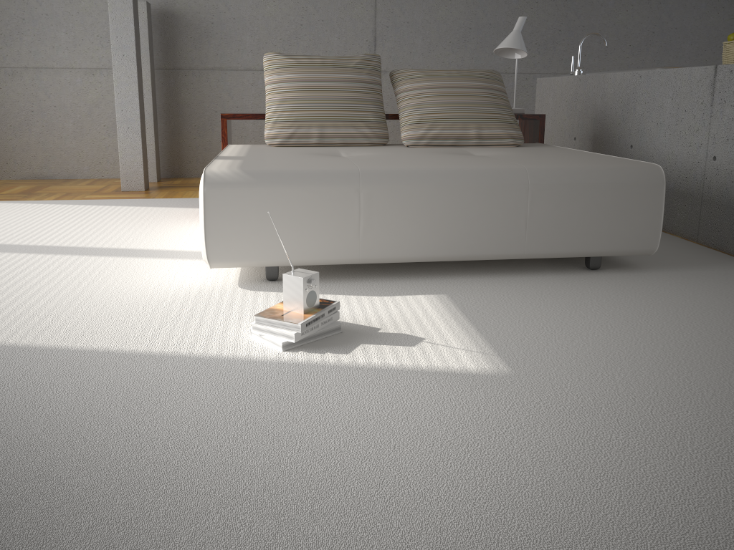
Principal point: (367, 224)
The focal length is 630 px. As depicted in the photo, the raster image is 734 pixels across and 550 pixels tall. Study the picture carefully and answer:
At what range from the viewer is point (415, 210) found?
2.83 m

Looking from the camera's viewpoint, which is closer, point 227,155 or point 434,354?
point 434,354

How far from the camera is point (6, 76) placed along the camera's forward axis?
6136mm

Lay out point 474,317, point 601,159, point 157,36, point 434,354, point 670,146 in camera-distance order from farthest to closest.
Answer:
point 157,36
point 670,146
point 601,159
point 474,317
point 434,354

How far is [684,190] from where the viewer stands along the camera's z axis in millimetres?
3824

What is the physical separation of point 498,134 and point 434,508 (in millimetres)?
3020

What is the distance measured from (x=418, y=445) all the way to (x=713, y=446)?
0.72m

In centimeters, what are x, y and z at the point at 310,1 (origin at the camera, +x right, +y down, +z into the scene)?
(-57, -225, 639)

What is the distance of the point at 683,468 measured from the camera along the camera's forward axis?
144 centimetres

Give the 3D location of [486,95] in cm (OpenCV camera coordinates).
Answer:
(78, -84, 413)

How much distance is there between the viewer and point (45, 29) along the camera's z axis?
6.10m

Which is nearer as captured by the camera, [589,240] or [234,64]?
[589,240]

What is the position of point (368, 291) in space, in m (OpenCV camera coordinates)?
(0.01, 0.29, 2.74)

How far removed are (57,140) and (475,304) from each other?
207 inches

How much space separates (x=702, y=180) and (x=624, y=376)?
2200 mm

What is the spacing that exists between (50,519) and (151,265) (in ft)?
6.50

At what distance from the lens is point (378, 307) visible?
8.32 ft

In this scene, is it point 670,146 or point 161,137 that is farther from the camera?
point 161,137

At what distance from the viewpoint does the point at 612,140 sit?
15.2 feet

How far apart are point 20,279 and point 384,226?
1681mm

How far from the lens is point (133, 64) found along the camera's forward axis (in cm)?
539

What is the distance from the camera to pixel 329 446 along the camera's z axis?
1525 millimetres

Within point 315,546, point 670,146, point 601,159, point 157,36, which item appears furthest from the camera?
point 157,36
